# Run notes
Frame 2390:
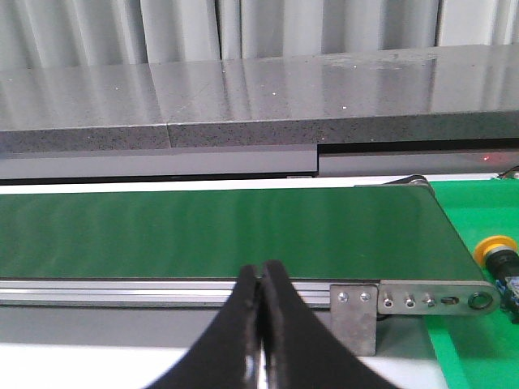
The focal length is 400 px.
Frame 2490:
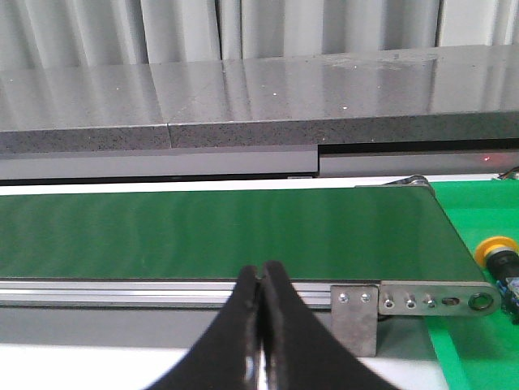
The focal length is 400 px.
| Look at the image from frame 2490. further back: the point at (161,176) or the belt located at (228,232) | the point at (161,176) |
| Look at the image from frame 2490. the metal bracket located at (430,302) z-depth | 28.3 cm |
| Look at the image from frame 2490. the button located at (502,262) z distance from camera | 36.1 cm |
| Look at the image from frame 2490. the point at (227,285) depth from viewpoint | 30.4 cm |
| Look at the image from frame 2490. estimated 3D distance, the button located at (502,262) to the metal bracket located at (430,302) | 12.6 cm |
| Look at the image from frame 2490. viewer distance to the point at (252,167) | 63.4 cm |
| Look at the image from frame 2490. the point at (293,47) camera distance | 109.6 cm |
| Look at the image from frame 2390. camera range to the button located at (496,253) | 37.0 cm |
